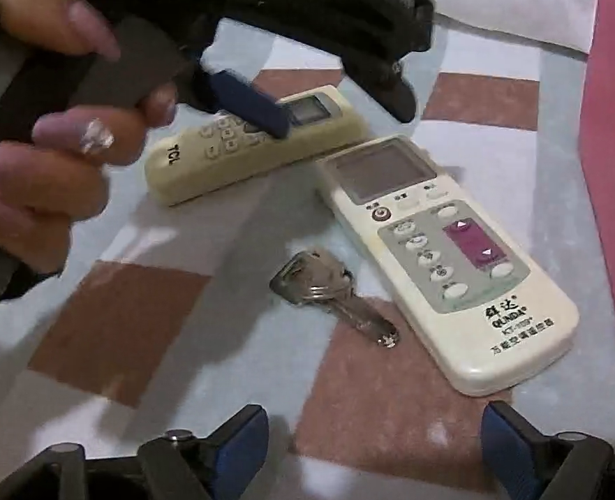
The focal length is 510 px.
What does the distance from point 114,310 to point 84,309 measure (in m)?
0.018

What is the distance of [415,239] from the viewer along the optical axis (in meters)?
0.211

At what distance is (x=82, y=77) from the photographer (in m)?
0.126

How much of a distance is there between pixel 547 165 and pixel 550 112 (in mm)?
56

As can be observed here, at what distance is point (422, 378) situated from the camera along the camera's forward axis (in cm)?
18.2

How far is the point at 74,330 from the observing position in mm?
229

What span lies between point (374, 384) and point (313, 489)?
45 mm

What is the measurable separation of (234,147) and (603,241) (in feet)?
0.620

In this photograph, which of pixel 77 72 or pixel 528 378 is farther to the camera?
pixel 528 378

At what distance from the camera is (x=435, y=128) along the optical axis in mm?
291

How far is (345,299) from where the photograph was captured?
0.214 meters

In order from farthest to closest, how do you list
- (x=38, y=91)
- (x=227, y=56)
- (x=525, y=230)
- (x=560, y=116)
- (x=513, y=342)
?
(x=227, y=56), (x=560, y=116), (x=525, y=230), (x=513, y=342), (x=38, y=91)

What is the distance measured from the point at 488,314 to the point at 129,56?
14.7 cm

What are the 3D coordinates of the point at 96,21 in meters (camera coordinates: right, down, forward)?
(-0.055, -0.059, 0.117)

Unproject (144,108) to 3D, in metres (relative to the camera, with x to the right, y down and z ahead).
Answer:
(-0.048, -0.042, 0.145)

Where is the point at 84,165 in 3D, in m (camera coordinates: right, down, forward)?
(-0.059, -0.023, 0.127)

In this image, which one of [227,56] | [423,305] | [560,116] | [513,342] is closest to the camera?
[513,342]

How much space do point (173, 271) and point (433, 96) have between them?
19.2cm

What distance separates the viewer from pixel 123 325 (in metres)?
0.229

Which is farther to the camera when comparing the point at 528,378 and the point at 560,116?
the point at 560,116

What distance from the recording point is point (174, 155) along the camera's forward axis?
28.3 cm

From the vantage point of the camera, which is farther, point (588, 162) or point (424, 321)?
point (588, 162)

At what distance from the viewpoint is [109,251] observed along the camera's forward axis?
0.874ft
